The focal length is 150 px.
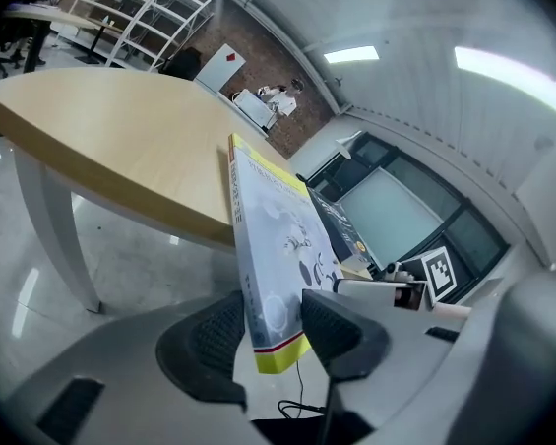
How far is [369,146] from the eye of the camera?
2.94 metres

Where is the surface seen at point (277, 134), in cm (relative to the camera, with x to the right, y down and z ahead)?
(-1.6, -240.5, 366.6)

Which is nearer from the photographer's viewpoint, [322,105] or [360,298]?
[360,298]

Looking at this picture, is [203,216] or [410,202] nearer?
[203,216]

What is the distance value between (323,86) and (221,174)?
4192mm

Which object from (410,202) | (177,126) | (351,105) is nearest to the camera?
(177,126)

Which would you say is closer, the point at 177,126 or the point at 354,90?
the point at 177,126

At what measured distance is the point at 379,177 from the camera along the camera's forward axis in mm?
2512

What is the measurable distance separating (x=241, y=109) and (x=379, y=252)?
2948 mm

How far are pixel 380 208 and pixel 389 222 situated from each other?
305mm

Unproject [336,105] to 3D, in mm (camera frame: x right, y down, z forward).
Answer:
(1505, -2963, 3044)

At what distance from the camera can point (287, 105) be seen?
6.462 ft

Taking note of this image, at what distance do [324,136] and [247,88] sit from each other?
2.28 meters

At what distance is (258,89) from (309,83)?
1.31 m

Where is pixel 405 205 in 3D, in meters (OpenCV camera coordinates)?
(2.150, -0.274, 2.046)

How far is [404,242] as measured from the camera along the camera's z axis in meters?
1.90

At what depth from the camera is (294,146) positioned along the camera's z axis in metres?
4.04

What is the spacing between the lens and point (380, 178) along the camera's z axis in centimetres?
249.3

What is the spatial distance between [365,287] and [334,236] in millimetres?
187

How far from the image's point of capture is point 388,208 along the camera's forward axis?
2250 mm

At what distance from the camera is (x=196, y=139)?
16.9 centimetres

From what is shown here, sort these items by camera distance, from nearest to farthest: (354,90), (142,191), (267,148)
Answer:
(142,191)
(267,148)
(354,90)

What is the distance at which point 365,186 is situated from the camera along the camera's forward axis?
8.748 ft
